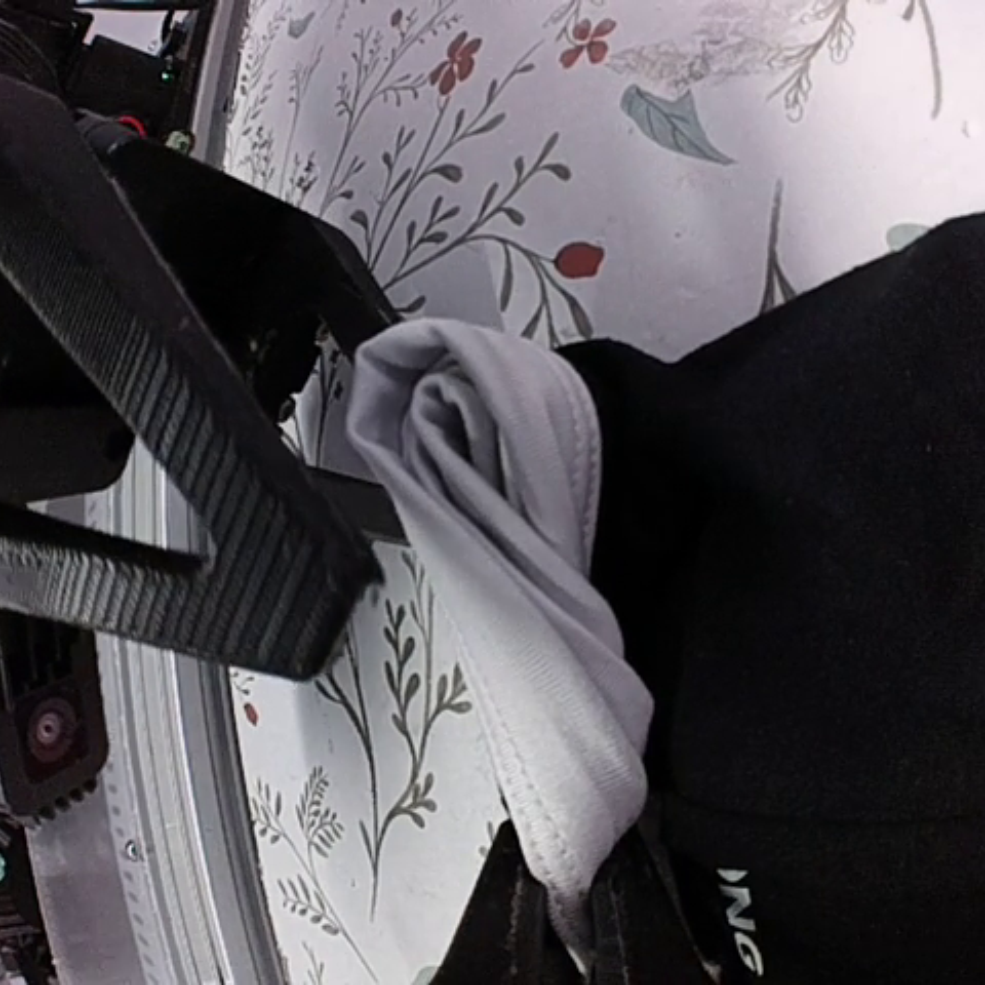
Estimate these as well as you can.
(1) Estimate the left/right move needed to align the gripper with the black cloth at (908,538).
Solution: right: 3.9 cm
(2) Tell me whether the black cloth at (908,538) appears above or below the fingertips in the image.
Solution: above
